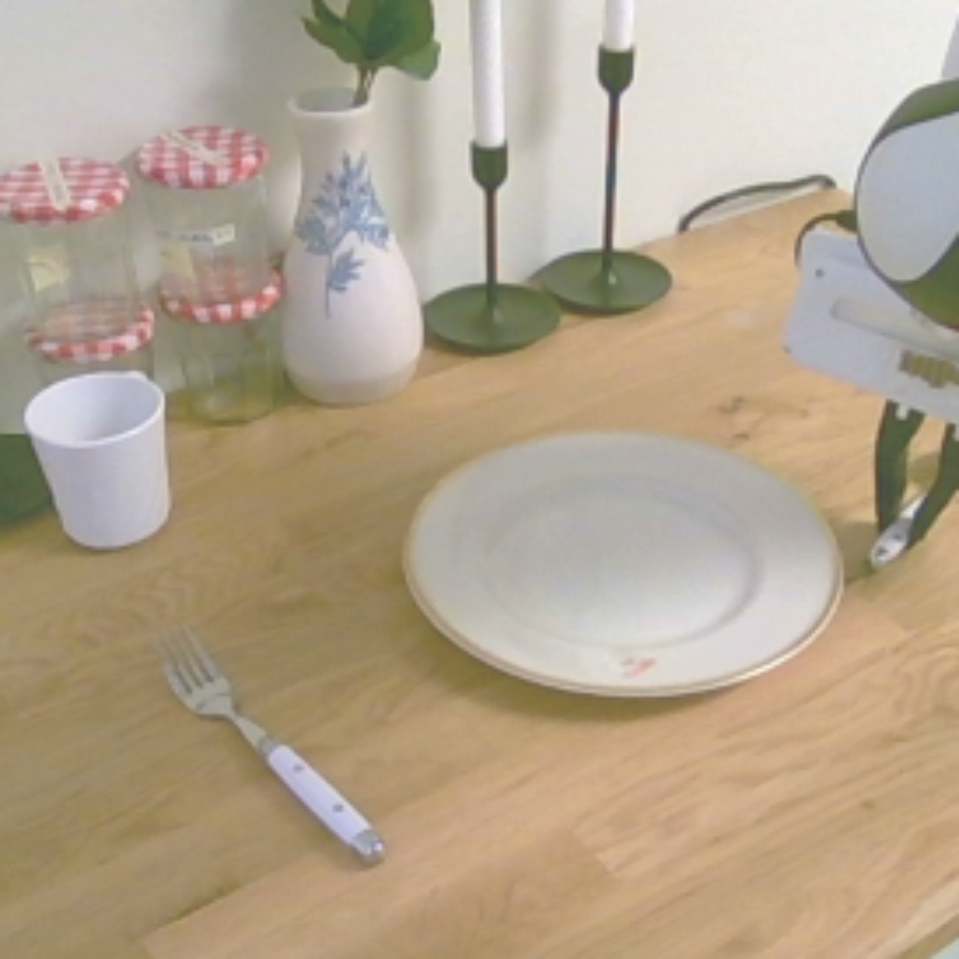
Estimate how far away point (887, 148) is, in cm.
58.1
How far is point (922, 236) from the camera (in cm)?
56.6
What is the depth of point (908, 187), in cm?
56.7
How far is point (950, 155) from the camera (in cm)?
54.8
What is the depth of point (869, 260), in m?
0.601
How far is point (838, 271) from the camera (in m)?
0.768
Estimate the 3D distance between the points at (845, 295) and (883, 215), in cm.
19.8
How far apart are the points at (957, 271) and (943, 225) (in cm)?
2.0
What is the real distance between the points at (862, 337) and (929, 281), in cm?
20.9
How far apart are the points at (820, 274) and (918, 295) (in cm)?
19.8
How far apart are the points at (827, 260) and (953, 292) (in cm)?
20.7
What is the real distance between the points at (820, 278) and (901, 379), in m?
0.073
